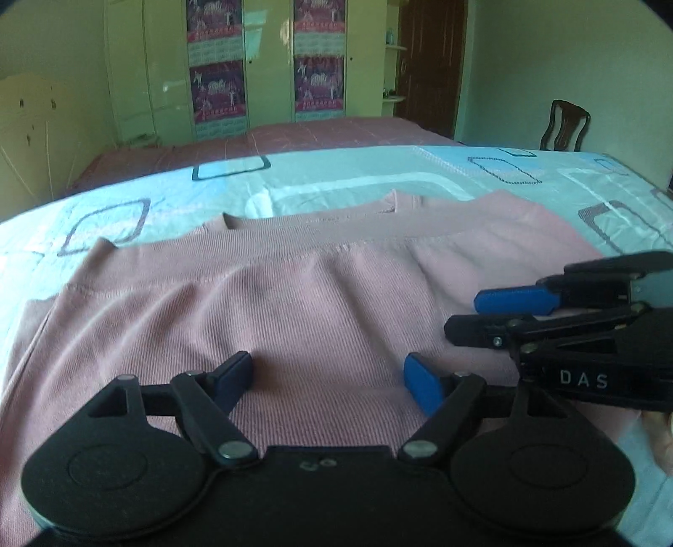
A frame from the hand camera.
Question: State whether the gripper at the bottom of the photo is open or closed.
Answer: It is open.

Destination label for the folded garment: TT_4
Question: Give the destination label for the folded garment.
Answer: TT_4

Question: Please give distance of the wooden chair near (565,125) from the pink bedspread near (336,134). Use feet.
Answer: roughly 6.4 ft

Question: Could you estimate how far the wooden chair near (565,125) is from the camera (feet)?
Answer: roughly 5.7 ft

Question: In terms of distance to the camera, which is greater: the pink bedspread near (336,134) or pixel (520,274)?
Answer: the pink bedspread near (336,134)

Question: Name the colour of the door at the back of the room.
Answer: The door is brown.

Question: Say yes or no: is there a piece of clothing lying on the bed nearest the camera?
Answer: Yes, there is.

